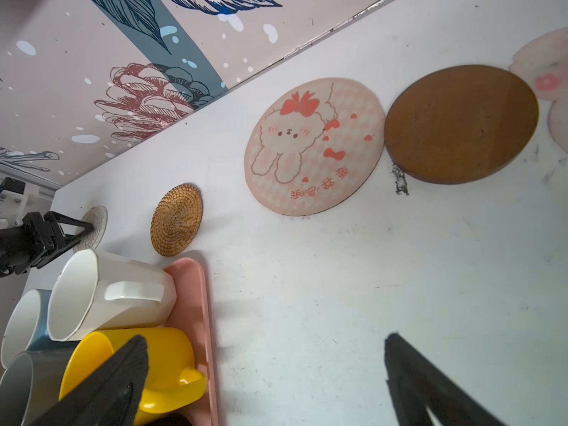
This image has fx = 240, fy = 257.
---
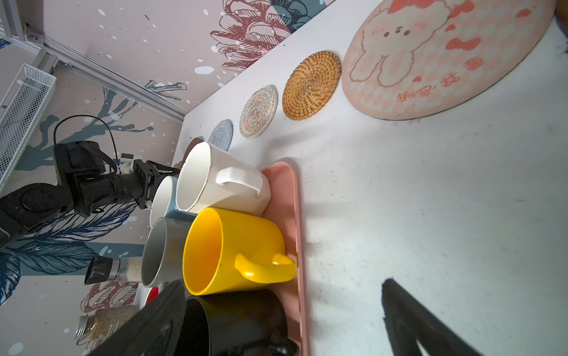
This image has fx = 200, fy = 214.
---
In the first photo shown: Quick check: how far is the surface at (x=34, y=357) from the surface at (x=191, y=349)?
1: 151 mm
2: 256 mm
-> 1: 151 mm
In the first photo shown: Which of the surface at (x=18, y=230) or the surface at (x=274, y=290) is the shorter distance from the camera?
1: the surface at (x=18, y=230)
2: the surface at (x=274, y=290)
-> 2: the surface at (x=274, y=290)
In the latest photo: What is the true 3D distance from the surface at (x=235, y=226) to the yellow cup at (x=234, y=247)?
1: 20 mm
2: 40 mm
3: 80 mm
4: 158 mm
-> 1: 20 mm
